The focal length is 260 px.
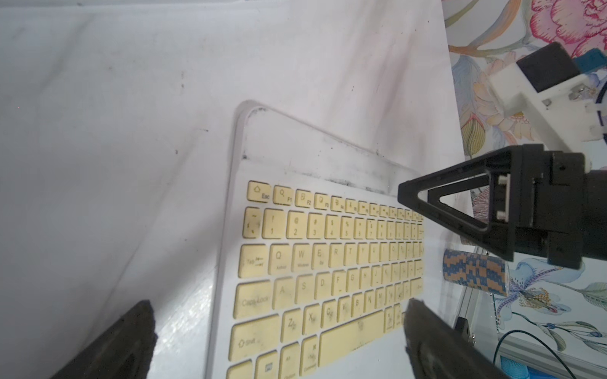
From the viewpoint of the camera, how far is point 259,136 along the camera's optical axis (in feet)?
0.429

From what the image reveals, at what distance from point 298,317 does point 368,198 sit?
4.02 inches

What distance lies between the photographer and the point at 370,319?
21.3 cm

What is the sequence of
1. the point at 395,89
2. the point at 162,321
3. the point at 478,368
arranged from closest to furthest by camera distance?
the point at 478,368 < the point at 162,321 < the point at 395,89

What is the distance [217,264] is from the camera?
0.379 feet

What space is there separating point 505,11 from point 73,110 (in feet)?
1.721

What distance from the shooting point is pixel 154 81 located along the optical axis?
9.2 cm

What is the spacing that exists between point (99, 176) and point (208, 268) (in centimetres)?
5.5

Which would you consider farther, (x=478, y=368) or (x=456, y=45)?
(x=456, y=45)

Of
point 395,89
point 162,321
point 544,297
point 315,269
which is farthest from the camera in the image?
point 544,297

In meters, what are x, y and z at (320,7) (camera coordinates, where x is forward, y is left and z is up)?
(0.166, -0.011, 0.115)

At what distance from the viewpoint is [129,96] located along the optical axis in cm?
8.6

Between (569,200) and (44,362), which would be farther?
(569,200)

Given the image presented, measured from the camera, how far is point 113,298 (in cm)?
8.6

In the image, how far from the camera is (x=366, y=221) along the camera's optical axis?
20.7cm

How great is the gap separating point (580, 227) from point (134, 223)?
23.1 cm

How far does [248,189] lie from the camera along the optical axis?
12.7 centimetres

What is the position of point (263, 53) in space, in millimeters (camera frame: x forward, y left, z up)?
(132, 22, 68)

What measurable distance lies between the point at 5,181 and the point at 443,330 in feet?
0.438

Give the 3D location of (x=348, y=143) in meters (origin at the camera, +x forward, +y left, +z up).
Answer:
(0.192, -0.032, 0.032)

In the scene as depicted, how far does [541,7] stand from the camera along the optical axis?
36.2 centimetres

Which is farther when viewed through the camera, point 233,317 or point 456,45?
point 456,45

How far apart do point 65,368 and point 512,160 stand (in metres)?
0.220
